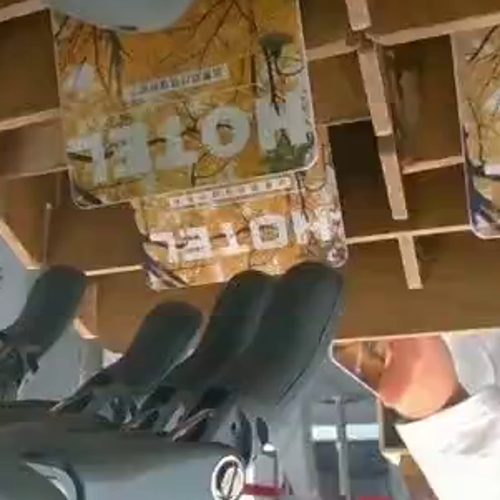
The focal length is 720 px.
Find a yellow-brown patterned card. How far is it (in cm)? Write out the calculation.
Location: (188, 103)
Endpoints: (60, 95), (304, 57)
Apparent size = sqrt((304 - 60)**2 + (95 - 57)**2) = 247 px
Actual size ~ 5.0 cm
Distance = focal length * actual size / apparent size = 720 * 5.0 / 247 = 14.6 cm
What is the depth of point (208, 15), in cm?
13.6
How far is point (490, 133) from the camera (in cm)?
13.8
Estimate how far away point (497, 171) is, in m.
0.138
